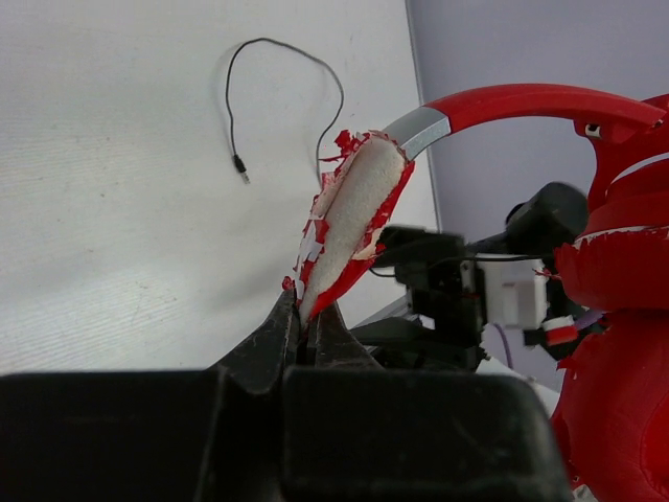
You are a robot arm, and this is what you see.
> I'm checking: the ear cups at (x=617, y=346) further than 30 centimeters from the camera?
no
